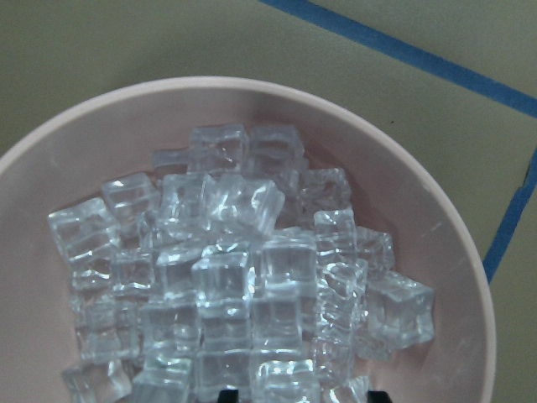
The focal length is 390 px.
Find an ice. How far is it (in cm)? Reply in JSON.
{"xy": [85, 228], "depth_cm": 17.6}
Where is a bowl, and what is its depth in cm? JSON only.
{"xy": [101, 140], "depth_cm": 14.9}
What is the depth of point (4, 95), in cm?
21.7
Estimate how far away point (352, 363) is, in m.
0.186
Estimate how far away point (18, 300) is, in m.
0.169
